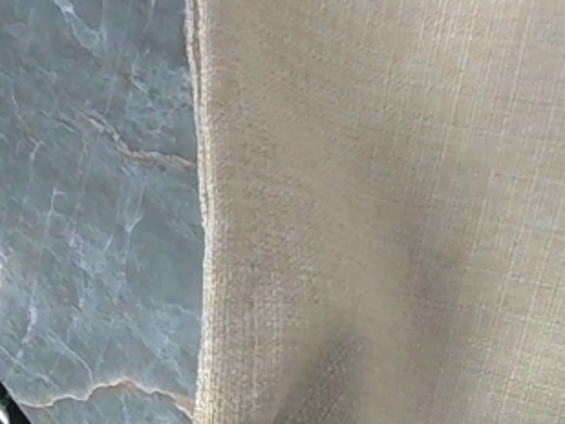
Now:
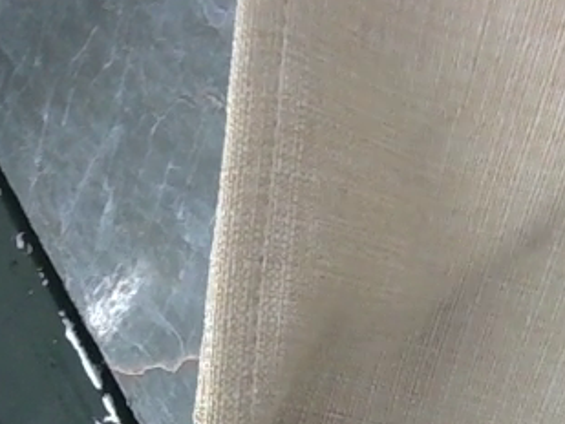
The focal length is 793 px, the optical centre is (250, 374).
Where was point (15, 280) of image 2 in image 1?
out of view
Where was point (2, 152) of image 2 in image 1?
out of view
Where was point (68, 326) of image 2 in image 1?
out of view
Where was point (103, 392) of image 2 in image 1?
out of view
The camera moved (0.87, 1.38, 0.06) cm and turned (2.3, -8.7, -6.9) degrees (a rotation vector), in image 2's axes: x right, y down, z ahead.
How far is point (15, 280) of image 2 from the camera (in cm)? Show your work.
Same point in image 1: out of view, so can't triangulate
Estimated depth ~ 27.1 cm
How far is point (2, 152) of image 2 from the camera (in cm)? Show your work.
Same point in image 1: out of view, so can't triangulate
Estimated depth ~ 27.2 cm
